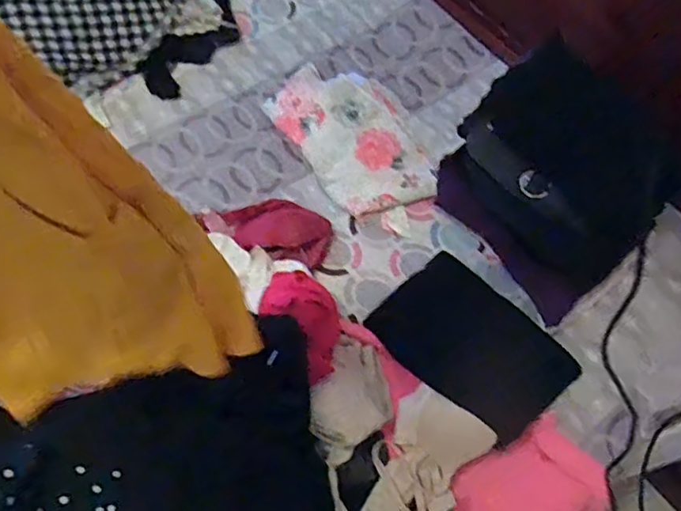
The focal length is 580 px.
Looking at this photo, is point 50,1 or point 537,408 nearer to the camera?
point 537,408

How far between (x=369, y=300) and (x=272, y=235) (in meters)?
0.204

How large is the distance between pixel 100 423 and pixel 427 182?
25.86 inches

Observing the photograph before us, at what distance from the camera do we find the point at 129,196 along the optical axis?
0.531 meters

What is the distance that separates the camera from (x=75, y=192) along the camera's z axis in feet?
1.539

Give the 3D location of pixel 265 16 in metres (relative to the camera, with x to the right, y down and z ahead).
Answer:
(-0.167, -0.537, 1.317)

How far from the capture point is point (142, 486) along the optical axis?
76.8 centimetres

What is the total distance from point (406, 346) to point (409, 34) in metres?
0.711

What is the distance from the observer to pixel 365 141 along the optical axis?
3.629 ft

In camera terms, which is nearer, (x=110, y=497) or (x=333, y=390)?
(x=110, y=497)

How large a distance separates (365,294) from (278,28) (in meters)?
0.675

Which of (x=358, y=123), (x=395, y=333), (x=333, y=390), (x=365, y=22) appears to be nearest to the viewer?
(x=333, y=390)

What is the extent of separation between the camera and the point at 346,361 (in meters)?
0.904

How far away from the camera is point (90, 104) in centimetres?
115.9

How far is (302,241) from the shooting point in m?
1.003

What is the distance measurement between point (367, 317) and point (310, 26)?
2.328ft

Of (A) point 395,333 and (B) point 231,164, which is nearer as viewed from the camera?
(A) point 395,333

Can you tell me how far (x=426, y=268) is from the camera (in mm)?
996

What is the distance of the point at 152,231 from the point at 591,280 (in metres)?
0.700

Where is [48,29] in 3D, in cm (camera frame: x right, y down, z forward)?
(-54.5, -42.4, 113.0)

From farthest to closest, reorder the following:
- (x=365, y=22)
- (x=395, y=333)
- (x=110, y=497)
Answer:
1. (x=365, y=22)
2. (x=395, y=333)
3. (x=110, y=497)

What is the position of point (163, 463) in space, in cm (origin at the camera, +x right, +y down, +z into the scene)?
(-23.2, 27.4, 78.2)

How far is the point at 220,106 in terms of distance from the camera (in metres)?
1.197
